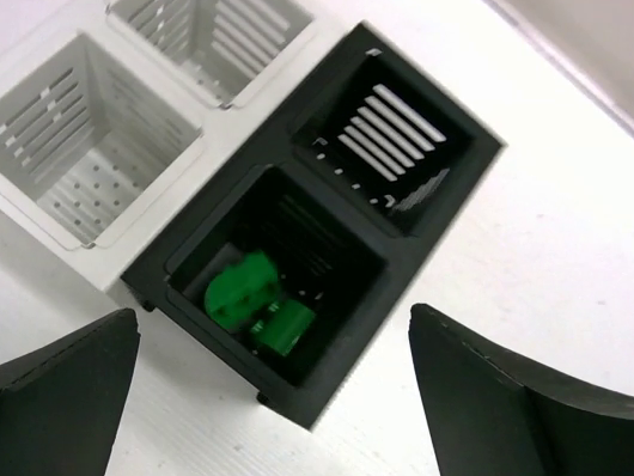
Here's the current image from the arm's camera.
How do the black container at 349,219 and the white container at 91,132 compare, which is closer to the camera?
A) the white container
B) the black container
B
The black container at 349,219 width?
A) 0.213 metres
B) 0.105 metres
B
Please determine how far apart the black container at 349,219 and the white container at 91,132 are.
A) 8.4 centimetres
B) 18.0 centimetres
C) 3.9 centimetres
B
